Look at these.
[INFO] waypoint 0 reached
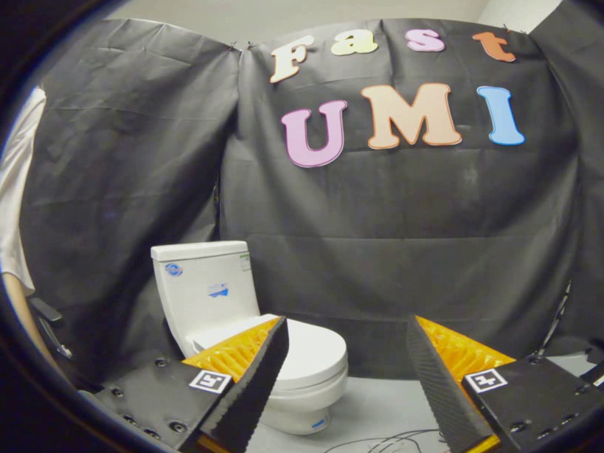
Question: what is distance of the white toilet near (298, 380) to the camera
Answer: roughly 408 millimetres

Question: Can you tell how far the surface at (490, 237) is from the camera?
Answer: roughly 653 millimetres

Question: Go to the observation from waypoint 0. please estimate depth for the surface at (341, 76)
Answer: roughly 822 millimetres

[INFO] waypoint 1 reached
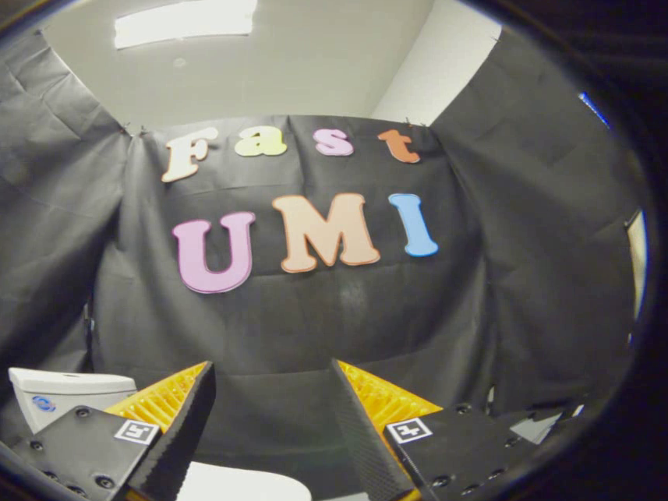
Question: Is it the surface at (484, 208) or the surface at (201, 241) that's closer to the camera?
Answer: the surface at (201, 241)

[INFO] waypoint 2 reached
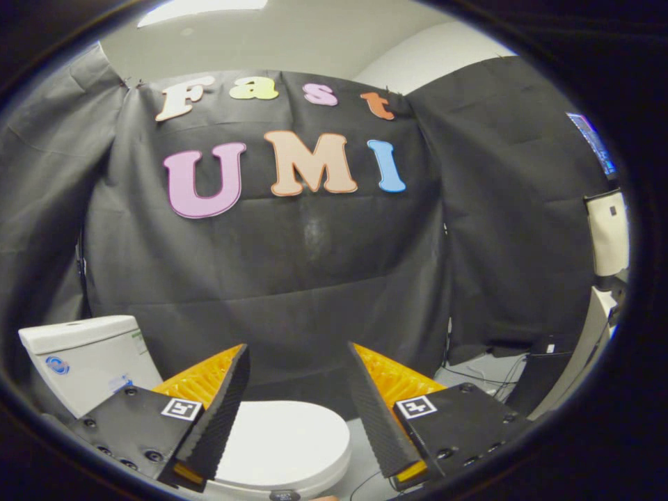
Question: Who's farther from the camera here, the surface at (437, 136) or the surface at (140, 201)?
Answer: the surface at (437, 136)

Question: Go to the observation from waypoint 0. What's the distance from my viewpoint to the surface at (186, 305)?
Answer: roughly 644 millimetres

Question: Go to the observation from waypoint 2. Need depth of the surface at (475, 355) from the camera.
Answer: roughly 949 millimetres

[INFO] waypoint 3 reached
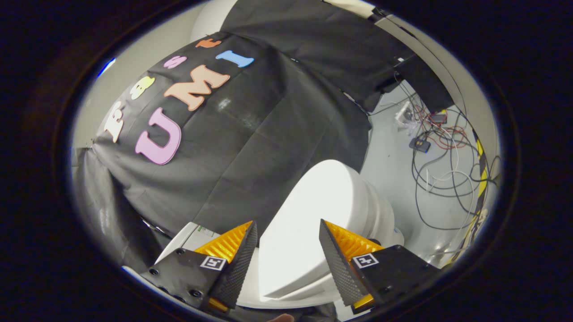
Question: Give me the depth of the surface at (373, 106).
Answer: roughly 1029 millimetres

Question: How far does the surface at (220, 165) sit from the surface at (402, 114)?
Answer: roughly 1091 millimetres

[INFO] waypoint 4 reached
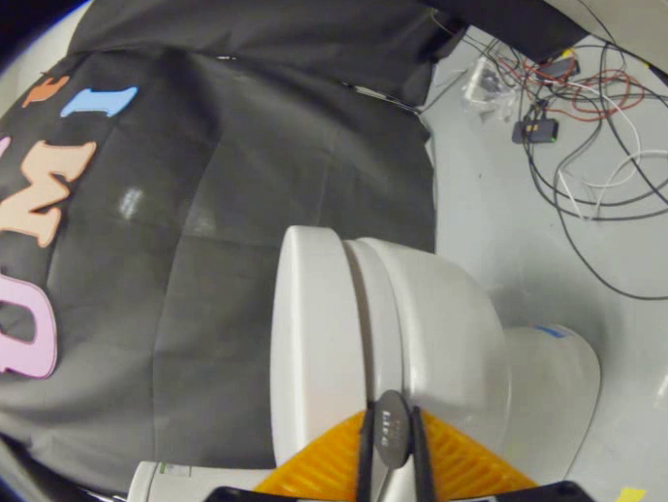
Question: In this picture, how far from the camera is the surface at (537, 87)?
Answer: roughly 515 millimetres

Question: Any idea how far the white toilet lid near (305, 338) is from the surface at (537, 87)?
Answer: roughly 753 millimetres

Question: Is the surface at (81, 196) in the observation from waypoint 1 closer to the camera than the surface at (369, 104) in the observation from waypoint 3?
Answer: yep

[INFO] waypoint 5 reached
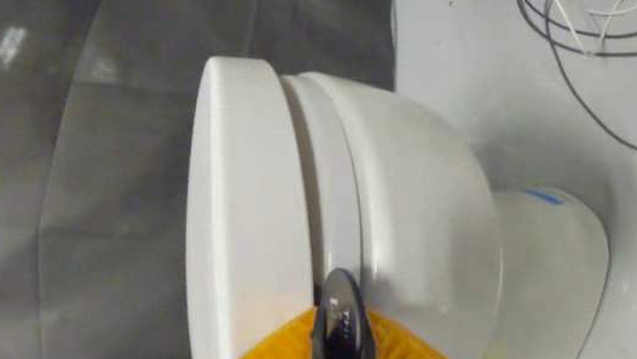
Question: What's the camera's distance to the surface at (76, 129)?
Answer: roughly 602 millimetres

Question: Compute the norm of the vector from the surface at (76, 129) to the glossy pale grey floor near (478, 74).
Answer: roughly 696 millimetres

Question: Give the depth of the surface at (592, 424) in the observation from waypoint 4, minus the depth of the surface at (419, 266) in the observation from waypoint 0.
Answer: -512 millimetres

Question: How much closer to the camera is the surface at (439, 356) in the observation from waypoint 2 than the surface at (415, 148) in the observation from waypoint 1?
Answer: 285 millimetres

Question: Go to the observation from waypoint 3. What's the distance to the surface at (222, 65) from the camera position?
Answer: roughly 641 millimetres

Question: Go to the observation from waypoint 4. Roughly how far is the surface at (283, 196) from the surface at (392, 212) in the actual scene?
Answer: roughly 311 millimetres

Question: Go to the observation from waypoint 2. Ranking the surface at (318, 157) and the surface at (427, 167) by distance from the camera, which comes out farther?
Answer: the surface at (427, 167)

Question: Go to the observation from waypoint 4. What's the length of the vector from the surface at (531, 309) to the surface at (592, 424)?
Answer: roughly 253 millimetres

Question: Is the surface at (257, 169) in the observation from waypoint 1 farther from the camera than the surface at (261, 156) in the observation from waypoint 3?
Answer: yep

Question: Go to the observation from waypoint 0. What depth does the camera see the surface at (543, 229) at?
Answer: roughly 544 millimetres

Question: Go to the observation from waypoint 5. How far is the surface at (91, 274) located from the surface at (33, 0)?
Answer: roughly 613 millimetres

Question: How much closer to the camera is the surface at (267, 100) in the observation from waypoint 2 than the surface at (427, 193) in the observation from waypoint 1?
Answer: 334 millimetres

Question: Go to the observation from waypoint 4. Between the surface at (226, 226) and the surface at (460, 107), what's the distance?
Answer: roughly 789 millimetres

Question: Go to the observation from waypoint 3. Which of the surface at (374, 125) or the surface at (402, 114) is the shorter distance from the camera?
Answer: the surface at (402, 114)

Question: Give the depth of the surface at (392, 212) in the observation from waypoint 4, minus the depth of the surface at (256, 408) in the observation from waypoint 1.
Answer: 319 millimetres

